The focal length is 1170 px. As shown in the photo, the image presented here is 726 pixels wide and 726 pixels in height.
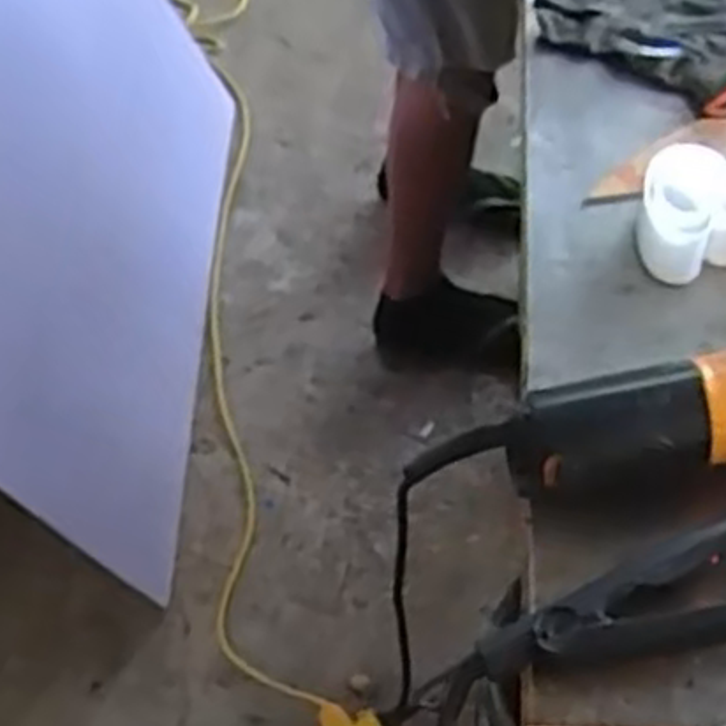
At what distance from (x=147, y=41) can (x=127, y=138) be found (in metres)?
0.145

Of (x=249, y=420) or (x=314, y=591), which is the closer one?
(x=314, y=591)

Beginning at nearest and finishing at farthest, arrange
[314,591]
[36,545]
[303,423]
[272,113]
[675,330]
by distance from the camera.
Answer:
[675,330], [36,545], [314,591], [303,423], [272,113]

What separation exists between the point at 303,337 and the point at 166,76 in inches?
15.89

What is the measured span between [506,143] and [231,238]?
46.8 centimetres

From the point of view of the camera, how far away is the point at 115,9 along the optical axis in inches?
64.86

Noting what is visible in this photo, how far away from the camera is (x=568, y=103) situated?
2.667 ft

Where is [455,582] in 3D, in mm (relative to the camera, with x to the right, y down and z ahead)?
(115, 275, 1442)

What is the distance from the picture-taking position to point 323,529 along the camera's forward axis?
4.796ft

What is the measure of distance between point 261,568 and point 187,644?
0.129m

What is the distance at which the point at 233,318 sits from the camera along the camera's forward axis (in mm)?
1664

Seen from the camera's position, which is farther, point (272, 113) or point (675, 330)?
point (272, 113)

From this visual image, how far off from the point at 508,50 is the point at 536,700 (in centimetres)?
87.5

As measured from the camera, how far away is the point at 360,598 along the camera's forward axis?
1.387 m

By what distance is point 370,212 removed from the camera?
1.752 metres

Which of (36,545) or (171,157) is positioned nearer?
(36,545)

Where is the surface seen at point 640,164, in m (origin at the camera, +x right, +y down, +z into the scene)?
(0.178, -0.126, 0.753)

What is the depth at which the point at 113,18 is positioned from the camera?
1.644 m

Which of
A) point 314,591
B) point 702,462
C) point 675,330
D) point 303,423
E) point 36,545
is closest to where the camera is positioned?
point 702,462

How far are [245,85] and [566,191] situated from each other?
1273mm

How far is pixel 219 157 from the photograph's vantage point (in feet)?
5.857

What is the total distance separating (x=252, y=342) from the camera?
1630 millimetres

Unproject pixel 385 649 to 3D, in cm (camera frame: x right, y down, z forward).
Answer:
(2.5, 33.3, 134.0)
